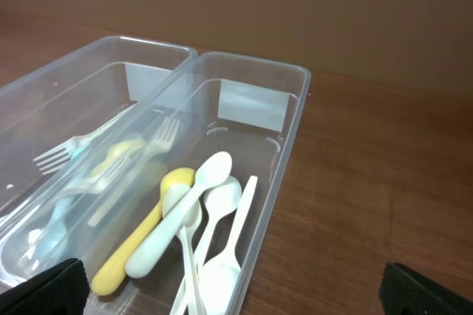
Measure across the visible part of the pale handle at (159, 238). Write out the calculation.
Real size ≈ 10.2 cm
Opposite edges: (130, 276), (200, 188)
Size in the image = √((200 - 130)² + (276 - 188)²) = 112 px
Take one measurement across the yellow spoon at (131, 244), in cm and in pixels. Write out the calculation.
Real size ≈ 14.8 cm
Opposite edges: (95, 294), (187, 168)
Size in the image = √((187 - 95)² + (294 - 168)²) = 156 px
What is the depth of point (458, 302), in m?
0.07
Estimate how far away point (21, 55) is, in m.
0.56
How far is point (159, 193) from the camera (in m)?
0.32
